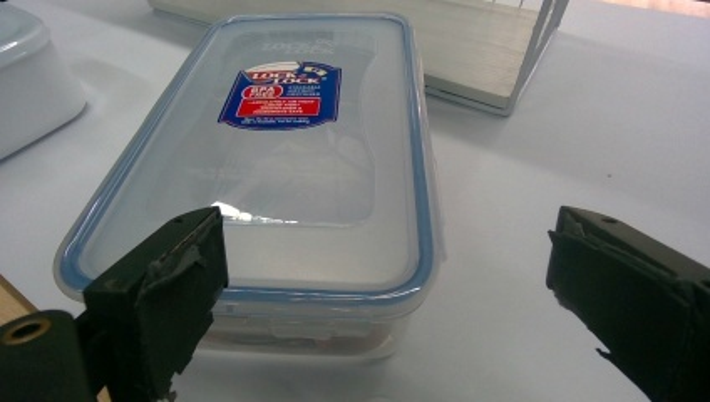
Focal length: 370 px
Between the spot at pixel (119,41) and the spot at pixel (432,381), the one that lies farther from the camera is the spot at pixel (119,41).
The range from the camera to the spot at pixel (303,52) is 0.194 m.
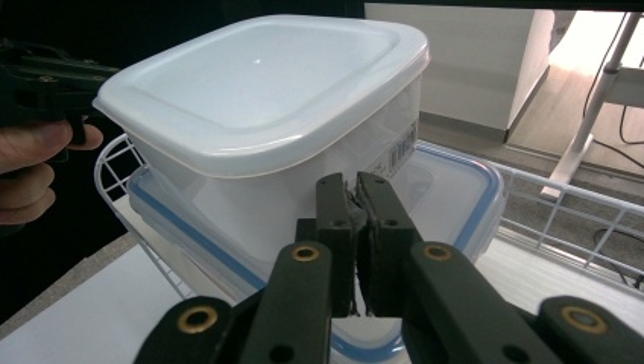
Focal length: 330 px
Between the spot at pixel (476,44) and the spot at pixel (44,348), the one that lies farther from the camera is the spot at pixel (476,44).
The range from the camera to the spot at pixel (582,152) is 1.414 m.
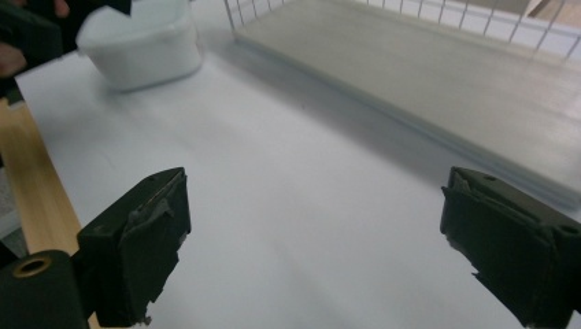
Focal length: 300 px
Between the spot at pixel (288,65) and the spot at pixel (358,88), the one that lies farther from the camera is the spot at pixel (288,65).
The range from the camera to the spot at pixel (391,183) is 0.231 m.
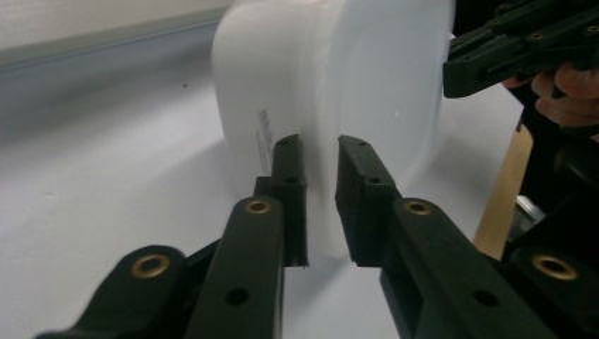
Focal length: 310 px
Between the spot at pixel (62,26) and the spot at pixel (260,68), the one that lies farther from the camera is the spot at pixel (62,26).
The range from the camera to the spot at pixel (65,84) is 0.160 m.
